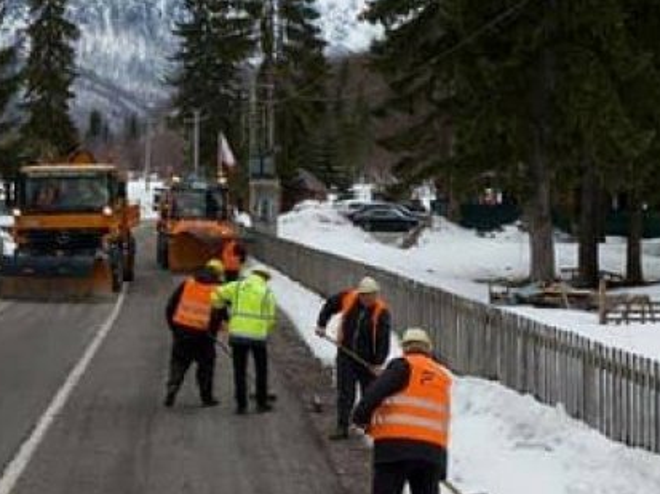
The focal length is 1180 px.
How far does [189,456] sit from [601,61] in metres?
15.9

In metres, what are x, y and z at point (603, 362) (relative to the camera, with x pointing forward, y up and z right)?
(11.16, -1.09, 2.59)

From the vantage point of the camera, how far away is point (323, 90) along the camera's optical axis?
2748 inches

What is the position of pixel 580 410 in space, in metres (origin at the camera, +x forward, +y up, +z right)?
(11.69, -1.61, 2.48)

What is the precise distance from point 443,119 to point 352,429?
17.6 meters

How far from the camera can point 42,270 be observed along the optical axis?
87.1ft

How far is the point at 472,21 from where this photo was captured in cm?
2498

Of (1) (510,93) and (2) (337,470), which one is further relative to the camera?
(1) (510,93)

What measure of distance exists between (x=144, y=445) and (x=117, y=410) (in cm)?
197

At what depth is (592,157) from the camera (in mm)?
24552

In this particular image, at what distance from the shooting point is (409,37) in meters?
27.0

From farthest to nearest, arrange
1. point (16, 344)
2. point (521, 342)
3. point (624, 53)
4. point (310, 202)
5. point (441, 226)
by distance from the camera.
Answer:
point (310, 202) > point (441, 226) > point (624, 53) > point (16, 344) > point (521, 342)

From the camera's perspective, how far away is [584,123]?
2350cm

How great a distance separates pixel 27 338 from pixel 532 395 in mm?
9967

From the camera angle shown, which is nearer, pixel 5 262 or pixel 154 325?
pixel 154 325

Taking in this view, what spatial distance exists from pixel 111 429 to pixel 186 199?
23501 mm

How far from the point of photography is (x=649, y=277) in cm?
3532

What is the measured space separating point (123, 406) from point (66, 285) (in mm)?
13682

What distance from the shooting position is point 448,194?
26.4m

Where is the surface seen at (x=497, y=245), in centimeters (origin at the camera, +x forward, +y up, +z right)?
(4928, 7, 703)

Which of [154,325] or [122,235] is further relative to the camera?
[122,235]

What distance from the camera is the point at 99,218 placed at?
2784 centimetres

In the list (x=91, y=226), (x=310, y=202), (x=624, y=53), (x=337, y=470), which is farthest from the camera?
(x=310, y=202)
